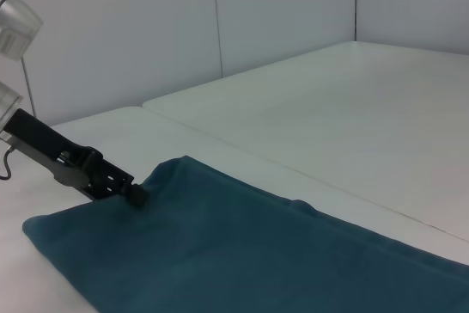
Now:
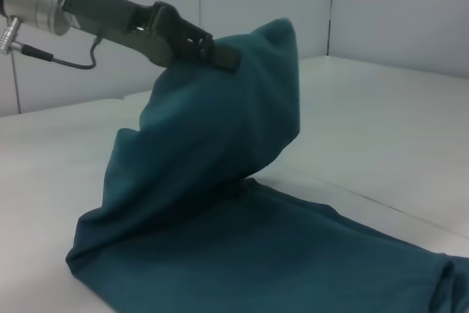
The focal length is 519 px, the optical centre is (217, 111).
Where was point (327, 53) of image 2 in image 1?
[354, 37]
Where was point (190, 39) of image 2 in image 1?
moved
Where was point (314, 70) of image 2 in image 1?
[342, 59]
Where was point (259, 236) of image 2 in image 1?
[288, 271]
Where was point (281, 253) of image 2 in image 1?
[312, 292]
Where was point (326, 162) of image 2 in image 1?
[359, 172]
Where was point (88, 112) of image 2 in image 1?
[106, 123]
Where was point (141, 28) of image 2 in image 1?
moved
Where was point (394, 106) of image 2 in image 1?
[430, 97]
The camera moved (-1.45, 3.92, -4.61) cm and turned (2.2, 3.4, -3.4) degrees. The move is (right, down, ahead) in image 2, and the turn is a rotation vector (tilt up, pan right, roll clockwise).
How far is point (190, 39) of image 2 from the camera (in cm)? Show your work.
In image 1: it moved, so can't triangulate
Estimated depth ~ 43.2 cm
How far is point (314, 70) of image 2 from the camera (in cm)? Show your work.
In image 1: (342, 59)
Lens distortion: small
Without the rotation = (342, 59) rotated by (-2.2, -3.4, 3.4) degrees = (312, 86)
Shift in y = 86 - 70 = 16 px
Pixels from centre = 86 - 111 = -25 px
Depth = (focal length * move down - pixels from centre * move ahead) / shift = (519 * 3.92 - (-25) * (-4.61)) / 16 = (2034.48 - 115.25) / 16 = 1919.23 / 16 = 120.0 cm
